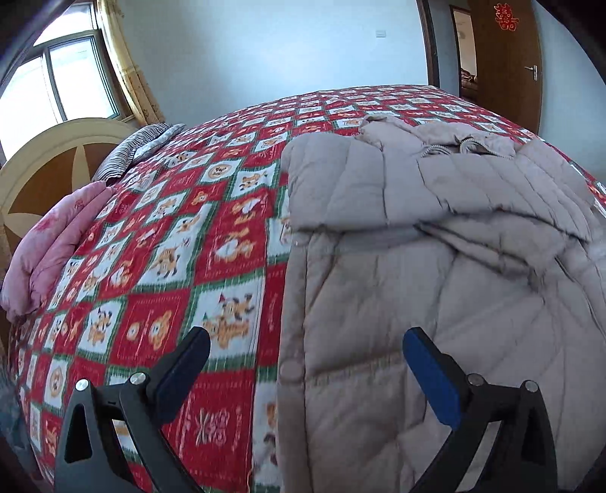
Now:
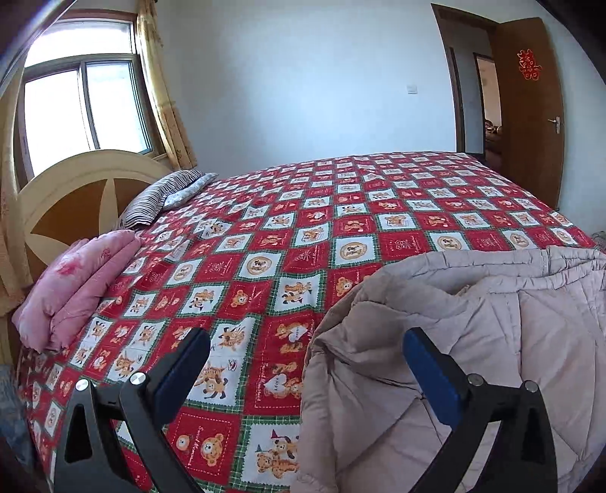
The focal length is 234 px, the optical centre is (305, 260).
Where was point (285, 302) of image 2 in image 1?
[242, 189]
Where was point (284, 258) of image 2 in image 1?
[243, 161]
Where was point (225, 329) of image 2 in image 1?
[184, 221]
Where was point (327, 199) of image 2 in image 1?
[288, 118]
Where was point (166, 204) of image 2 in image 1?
[135, 156]
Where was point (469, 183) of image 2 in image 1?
[433, 102]
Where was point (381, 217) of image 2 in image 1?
[338, 121]
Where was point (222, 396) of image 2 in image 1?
[174, 273]
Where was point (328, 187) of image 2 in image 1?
[290, 111]
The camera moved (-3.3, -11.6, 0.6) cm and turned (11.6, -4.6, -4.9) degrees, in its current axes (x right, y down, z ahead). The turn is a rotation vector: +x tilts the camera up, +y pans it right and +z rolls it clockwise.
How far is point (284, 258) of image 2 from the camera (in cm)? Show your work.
Match in image 1: (243, 161)
Lens distortion: too large to triangulate
Estimated depth ≈ 47.0 cm
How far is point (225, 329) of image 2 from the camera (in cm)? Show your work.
Match in image 1: (184, 221)
Lens distortion: too large to triangulate
Estimated depth ≈ 34.0 cm
